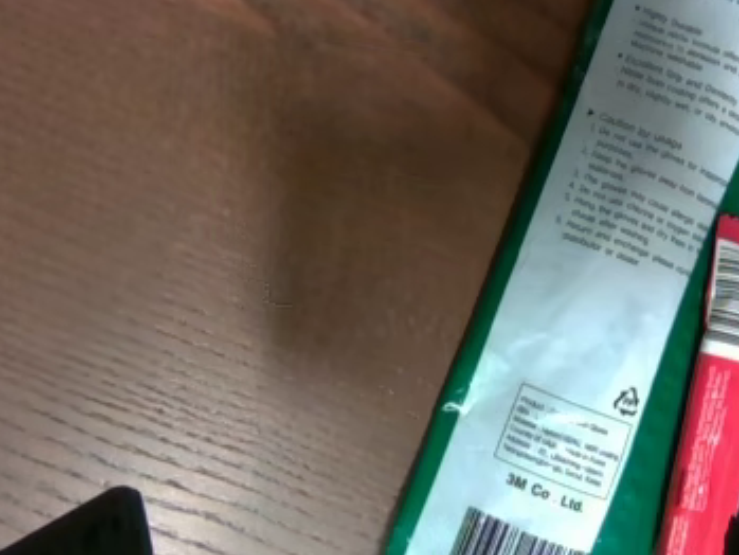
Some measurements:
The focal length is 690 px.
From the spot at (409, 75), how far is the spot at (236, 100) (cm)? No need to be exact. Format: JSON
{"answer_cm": 5}
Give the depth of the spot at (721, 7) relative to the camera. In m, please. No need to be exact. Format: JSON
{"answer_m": 0.19}
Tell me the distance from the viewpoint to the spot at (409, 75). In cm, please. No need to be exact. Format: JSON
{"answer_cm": 20}
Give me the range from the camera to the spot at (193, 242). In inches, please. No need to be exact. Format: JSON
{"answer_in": 8}
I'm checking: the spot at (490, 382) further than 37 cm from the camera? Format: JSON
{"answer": false}
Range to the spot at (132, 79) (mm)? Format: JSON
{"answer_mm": 196}
